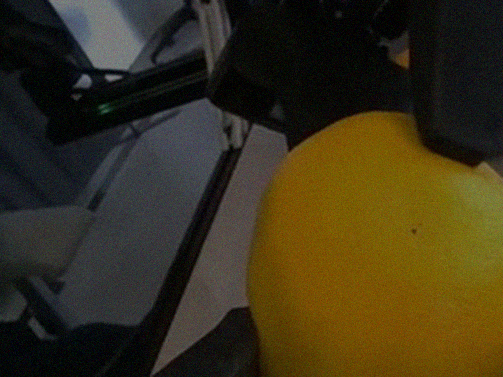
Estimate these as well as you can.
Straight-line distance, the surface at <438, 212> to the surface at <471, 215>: 0.5 cm.
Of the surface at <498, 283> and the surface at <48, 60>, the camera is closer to the surface at <498, 283>.
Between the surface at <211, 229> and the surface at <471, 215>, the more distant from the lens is the surface at <211, 229>.
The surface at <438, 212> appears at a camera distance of 8.7 cm.
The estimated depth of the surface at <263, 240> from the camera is 9.8 cm.
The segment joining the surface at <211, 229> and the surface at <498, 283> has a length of 37.3 cm.
